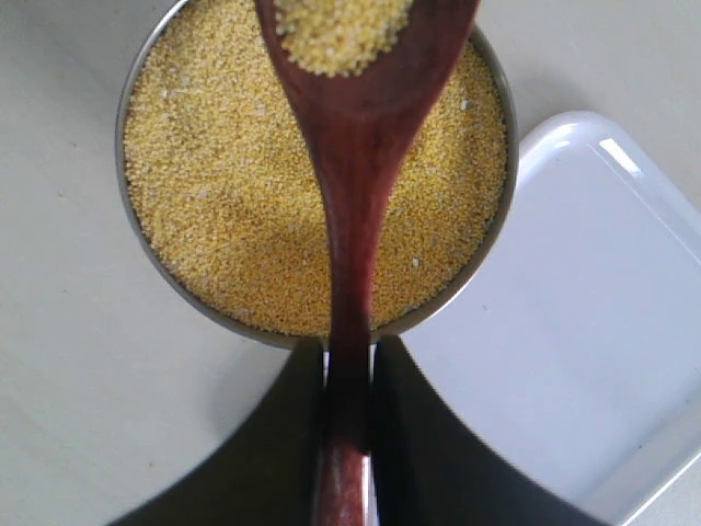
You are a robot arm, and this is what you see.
Query: The millet at (219, 197) and the wooden spoon at (351, 219): which of them is farther from the lens?
Result: The millet
Query: Is the spot at (458, 153) set back farther from the camera than the spot at (140, 308)?
Result: No
Query: Which sits further from the lens, the spot at (462, 262) or the spot at (124, 479)?
Result: The spot at (124, 479)
Query: depth from camera for the spot at (621, 386)
Measure in millimetres.
Result: 301mm
Query: Depth to the spot at (211, 179), please. Measure in millimetres.
Result: 218mm
Query: I'd like the distance from the camera to the spot at (310, 285). Measure in millimetres.
Result: 229mm
Query: How far is the wooden spoon at (351, 219) away from the millet at (219, 197)? Measure in millimetres.
Result: 125mm
Query: How far are the spot at (621, 386) and the spot at (140, 308) from each other? Measure in millimetres.
Result: 263mm
